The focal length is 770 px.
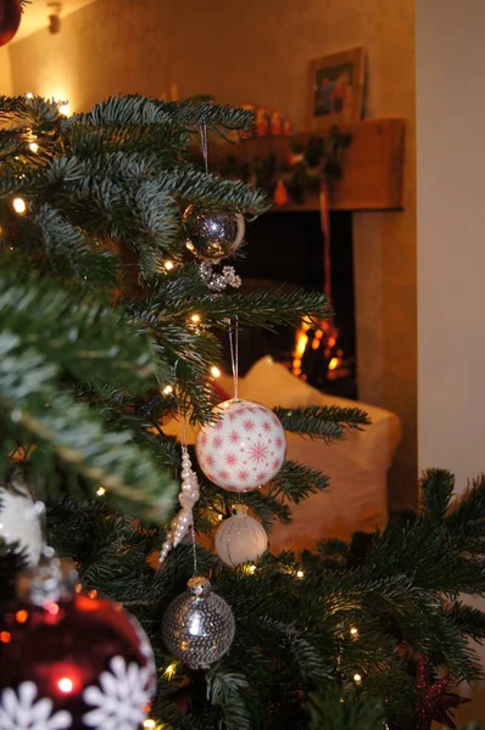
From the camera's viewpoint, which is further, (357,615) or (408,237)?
(408,237)

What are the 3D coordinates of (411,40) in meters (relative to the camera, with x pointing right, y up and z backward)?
(0.58, 1.12, -2.65)

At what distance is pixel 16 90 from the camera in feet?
16.9

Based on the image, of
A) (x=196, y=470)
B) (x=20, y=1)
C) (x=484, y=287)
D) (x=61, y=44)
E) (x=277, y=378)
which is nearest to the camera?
(x=20, y=1)

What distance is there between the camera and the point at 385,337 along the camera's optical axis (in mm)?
2992

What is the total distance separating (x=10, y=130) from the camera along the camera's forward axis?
57 centimetres

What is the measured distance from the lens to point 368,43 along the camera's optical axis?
111 inches

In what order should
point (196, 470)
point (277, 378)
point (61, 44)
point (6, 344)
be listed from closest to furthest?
point (6, 344), point (196, 470), point (277, 378), point (61, 44)

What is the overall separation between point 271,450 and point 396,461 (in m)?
2.31

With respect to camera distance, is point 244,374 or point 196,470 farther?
point 244,374

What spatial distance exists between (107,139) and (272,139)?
2.66m

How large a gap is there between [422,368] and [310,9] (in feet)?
7.71

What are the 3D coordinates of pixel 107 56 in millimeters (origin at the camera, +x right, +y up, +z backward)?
(-746, 1712, -4254)

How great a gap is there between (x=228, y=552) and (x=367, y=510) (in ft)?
5.61

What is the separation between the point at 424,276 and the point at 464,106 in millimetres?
237

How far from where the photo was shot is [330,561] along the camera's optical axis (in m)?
0.96

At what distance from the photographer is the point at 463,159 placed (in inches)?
41.2

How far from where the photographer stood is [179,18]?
3709 mm

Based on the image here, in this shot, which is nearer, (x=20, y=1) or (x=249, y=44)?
(x=20, y=1)

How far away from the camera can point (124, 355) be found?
0.29m

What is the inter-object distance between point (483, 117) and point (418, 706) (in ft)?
2.39

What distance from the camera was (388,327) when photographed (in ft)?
9.75

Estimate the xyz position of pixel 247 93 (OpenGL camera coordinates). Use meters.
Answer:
(0.02, 1.21, -3.40)
